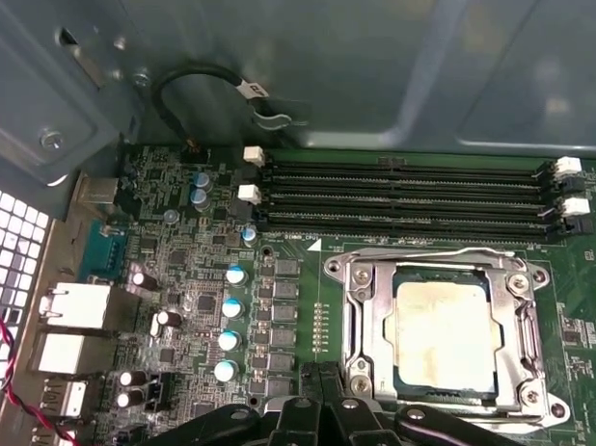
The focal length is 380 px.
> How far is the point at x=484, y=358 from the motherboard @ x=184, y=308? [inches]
It comes to 5.2 inches.
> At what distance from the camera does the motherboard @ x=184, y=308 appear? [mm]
The depth is 176 millimeters.
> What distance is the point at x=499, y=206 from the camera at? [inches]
It's roughly 7.2 inches from the lens.
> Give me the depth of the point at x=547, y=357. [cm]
The point at x=547, y=357 sits about 16.3 centimeters away.
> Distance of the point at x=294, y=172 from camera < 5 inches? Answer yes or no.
No.
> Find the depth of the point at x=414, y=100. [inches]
Somewhere near 6.5 inches.
